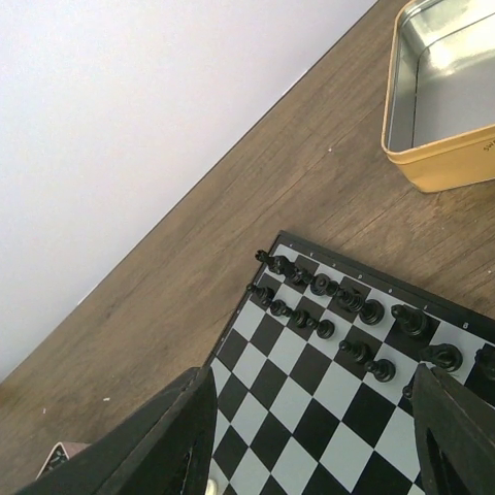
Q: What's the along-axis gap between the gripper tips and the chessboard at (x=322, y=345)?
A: 18.7 centimeters
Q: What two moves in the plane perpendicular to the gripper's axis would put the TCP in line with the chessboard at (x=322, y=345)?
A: 0.8 centimeters right, 13.6 centimeters down
